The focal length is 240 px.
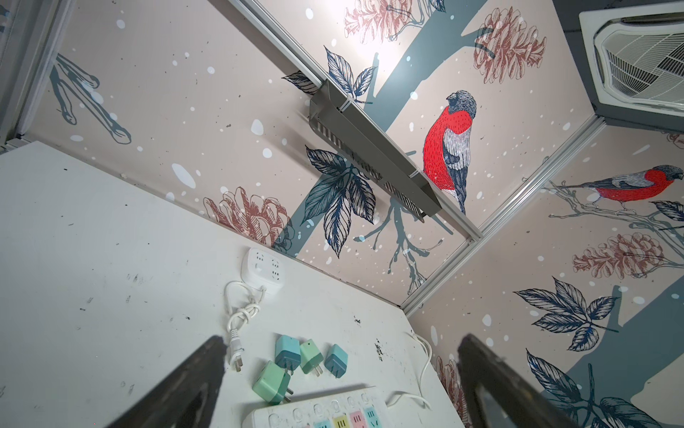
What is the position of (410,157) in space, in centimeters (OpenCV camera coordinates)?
(21.1, -14.6, 72.8)

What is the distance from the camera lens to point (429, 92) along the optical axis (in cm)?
65.3

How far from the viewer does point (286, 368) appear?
43.0 cm

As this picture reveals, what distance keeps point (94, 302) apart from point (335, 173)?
52.8cm

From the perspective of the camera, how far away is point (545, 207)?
0.82 metres

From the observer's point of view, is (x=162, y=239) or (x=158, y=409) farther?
(x=162, y=239)

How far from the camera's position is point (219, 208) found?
632 millimetres

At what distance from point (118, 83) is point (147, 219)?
0.25 m

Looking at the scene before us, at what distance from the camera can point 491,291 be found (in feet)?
2.72

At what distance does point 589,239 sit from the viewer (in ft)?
2.26

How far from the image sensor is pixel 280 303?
0.55 m

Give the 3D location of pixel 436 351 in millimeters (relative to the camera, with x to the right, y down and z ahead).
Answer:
(354, 491, 885)

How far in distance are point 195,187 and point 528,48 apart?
95.4 centimetres

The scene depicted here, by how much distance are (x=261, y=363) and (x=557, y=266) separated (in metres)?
0.85

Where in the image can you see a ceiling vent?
(640, 62)

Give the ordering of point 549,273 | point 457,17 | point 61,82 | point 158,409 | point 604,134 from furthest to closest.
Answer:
point 604,134 > point 549,273 > point 457,17 > point 61,82 > point 158,409

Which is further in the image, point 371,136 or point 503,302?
point 503,302

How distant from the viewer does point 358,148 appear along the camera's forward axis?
0.48 m
